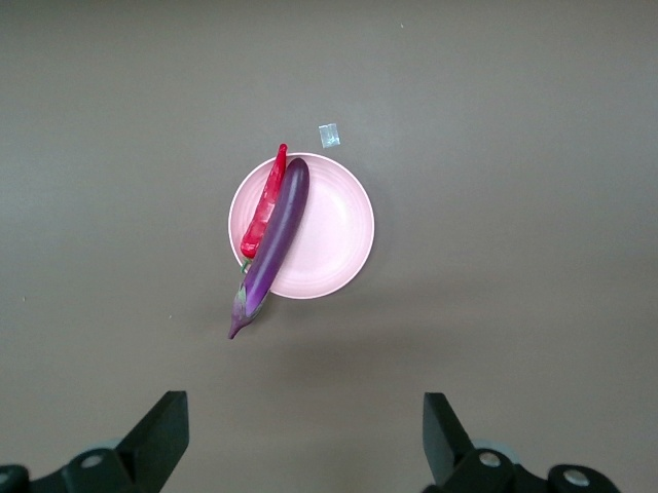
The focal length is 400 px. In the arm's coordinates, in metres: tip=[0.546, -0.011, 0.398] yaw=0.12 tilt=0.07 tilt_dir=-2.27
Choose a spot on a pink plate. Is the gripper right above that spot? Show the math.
Pink plate: at (330, 251)
Spot straight below the gripper: (339, 257)
Gap right in the image ≈ -0.012 m
Gap up in the image ≈ 0.009 m
Image right, in the arm's axes = (cos(yaw), sin(yaw)) = (cos(0.12), sin(0.12)) = (0.993, 0.120)
Image up, in the arm's axes = (-sin(yaw), cos(yaw)) = (-0.120, 0.993)
Move = gap right × image right + gap up × image up = -0.012 × (0.993, 0.120) + 0.009 × (-0.120, 0.993) = (-0.013, 0.007) m
Goal = tip + move = (0.546, -0.011) + (-0.013, 0.007) = (0.533, -0.004) m
Distance to move = √((-0.013)² + 0.007²) = 0.015 m
Lined up (within 0.02 m)? 0.015 < 0.02, so yes
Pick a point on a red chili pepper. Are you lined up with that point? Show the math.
Red chili pepper: at (254, 233)
Spot straight below the gripper: (339, 257)
Gap right in the image ≈ -0.112 m
Gap up in the image ≈ 0.037 m
Image right, in the arm's axes = (cos(yaw), sin(yaw)) = (cos(0.12), sin(0.12)) = (0.993, 0.120)
Image up, in the arm's axes = (-sin(yaw), cos(yaw)) = (-0.120, 0.993)
Move = gap right × image right + gap up × image up = -0.112 × (0.993, 0.120) + 0.037 × (-0.120, 0.993) = (-0.116, 0.023) m
Goal = tip + move = (0.546, -0.011) + (-0.116, 0.023) = (0.430, 0.012) m
Distance to move = √((-0.116)² + 0.023²) = 0.118 m
Lined up (within 0.02 m)? 0.118 ≥ 0.02, so no
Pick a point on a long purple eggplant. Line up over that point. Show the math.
Long purple eggplant: at (291, 202)
Spot straight below the gripper: (339, 257)
Gap right in the image ≈ -0.059 m
Gap up in the image ≈ 0.077 m
Image right, in the arm's axes = (cos(yaw), sin(yaw)) = (cos(0.12), sin(0.12)) = (0.993, 0.120)
Image up, in the arm's axes = (-sin(yaw), cos(yaw)) = (-0.120, 0.993)
Move = gap right × image right + gap up × image up = -0.059 × (0.993, 0.120) + 0.077 × (-0.120, 0.993) = (-0.068, 0.069) m
Goal = tip + move = (0.546, -0.011) + (-0.068, 0.069) = (0.478, 0.058) m
Distance to move = √((-0.068)² + 0.069²) = 0.097 m
Lined up to begin with (within 0.02 m)? 0.097 ≥ 0.02, so no
